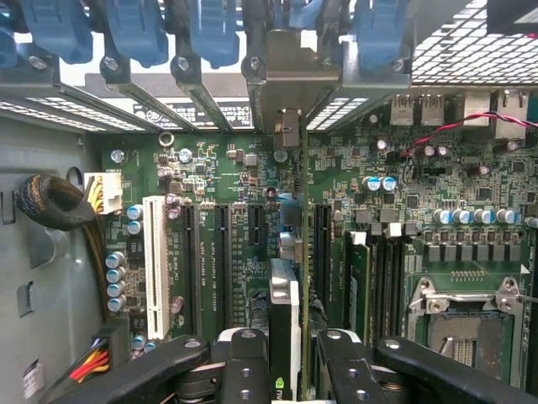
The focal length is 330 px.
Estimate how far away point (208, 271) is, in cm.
20.8
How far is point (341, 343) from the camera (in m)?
0.101
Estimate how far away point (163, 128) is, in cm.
19.2
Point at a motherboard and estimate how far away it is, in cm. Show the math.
Location: (419, 239)
Endpoints: (107, 225), (532, 257)
Apparent size = sqrt((532 - 107)^2 + (257 - 225)^2) = 426 px
Real size ≈ 27.1 cm
Distance from the camera = focal length * real size / apparent size = 330 * 27.1 / 426 = 21.0 cm
